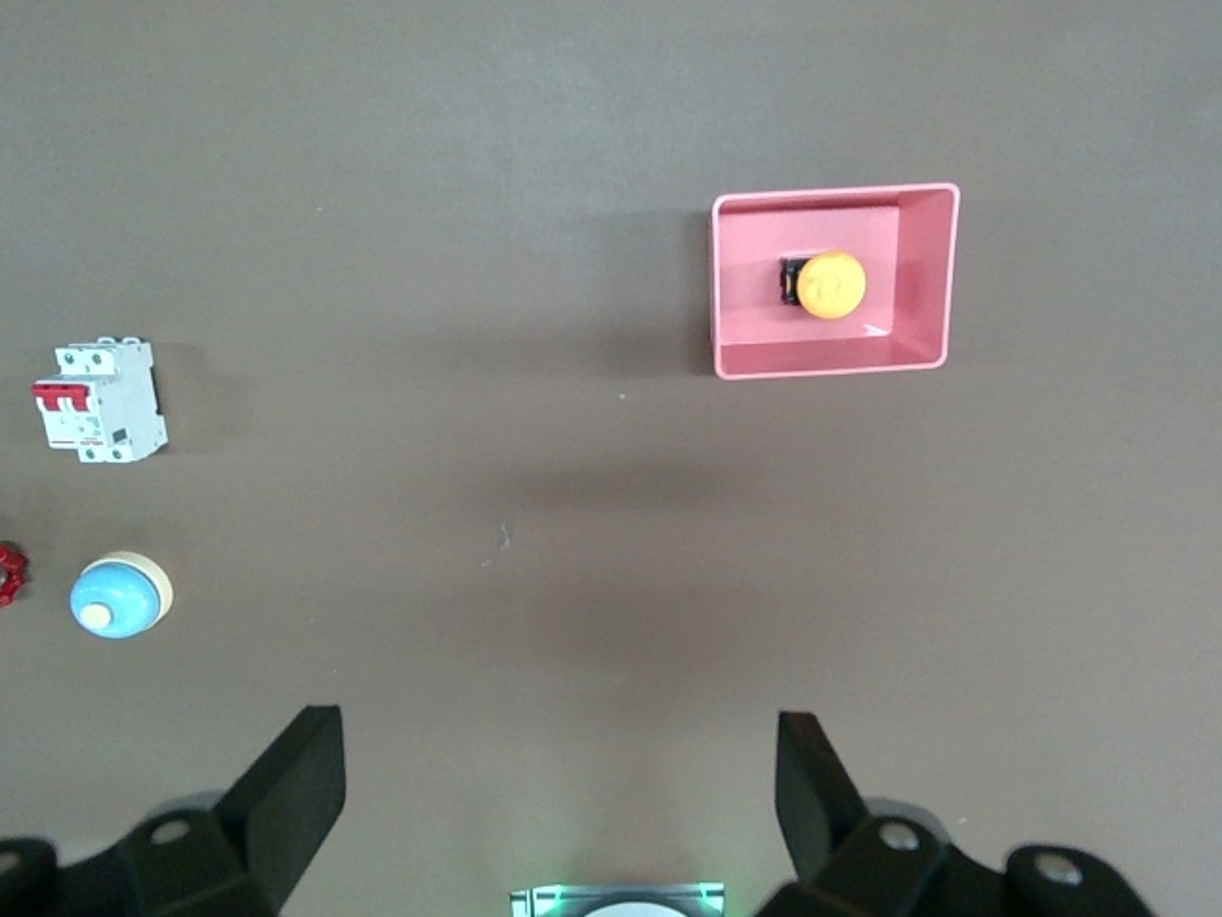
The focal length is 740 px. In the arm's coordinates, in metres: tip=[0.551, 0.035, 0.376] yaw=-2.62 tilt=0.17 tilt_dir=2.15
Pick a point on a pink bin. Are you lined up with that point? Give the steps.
Pink bin: pixel (831, 356)
Going straight down, the gripper lands at: (588, 394)
Error right in the image ≈ 0.159 m
Error up in the image ≈ 0.031 m
Image right, in the arm's axes = (cos(yaw), sin(yaw)) = (cos(-2.62), sin(-2.62)) = (-0.867, -0.498)
Image up, in the arm's axes = (-sin(yaw), cos(yaw)) = (0.498, -0.867)
Move = error right * image right + error up * image up = 0.159 * (-0.867, -0.498) + 0.031 * (0.498, -0.867) = (-0.122, -0.106) m
New position = tip + move = (0.551, 0.035) + (-0.122, -0.106) = (0.429, -0.071) m
Distance to move = sqrt((-0.122)^2 + (-0.106)^2) = 0.162 m
Lined up (within 0.02 m)? 0.162 >= 0.02, so no
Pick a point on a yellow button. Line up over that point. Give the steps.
Yellow button: pixel (831, 285)
Going straight down, the gripper lands at: (588, 394)
Error right in the image ≈ 0.142 m
Error up in the image ≈ 0.079 m
Image right, in the arm's axes = (cos(yaw), sin(yaw)) = (cos(-2.62), sin(-2.62)) = (-0.867, -0.498)
Image up, in the arm's axes = (-sin(yaw), cos(yaw)) = (0.498, -0.867)
Move = error right * image right + error up * image up = 0.142 * (-0.867, -0.498) + 0.079 * (0.498, -0.867) = (-0.084, -0.139) m
New position = tip + move = (0.551, 0.035) + (-0.084, -0.139) = (0.467, -0.104) m
Distance to move = sqrt((-0.084)^2 + (-0.139)^2) = 0.162 m
Already lined up (within 0.02 m)? 0.162 >= 0.02, so no
